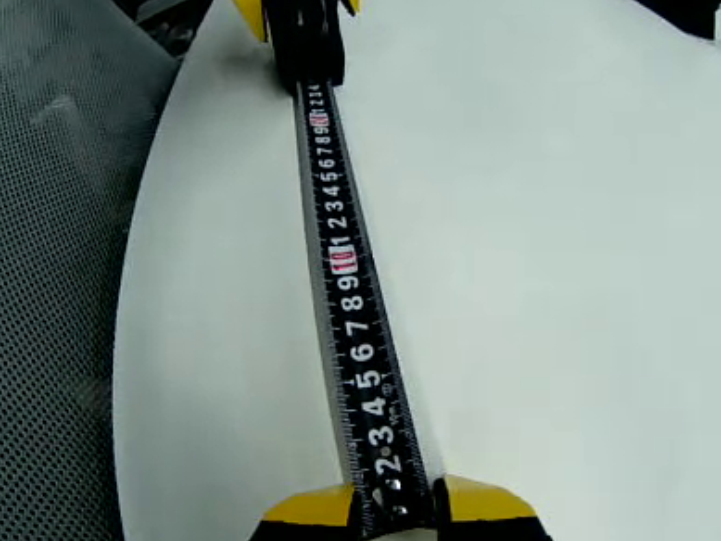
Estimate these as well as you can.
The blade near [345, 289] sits 15.3 centimeters from the camera.
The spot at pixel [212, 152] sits 23.1 centimeters from the camera.
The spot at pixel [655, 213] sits 17.0 centimeters from the camera.
